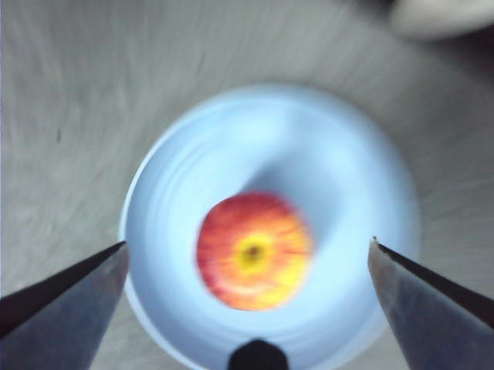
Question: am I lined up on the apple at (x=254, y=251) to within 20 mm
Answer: No.

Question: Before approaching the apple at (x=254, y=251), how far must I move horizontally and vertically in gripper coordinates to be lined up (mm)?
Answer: right 1 / down 35

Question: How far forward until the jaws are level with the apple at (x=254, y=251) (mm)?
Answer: 55

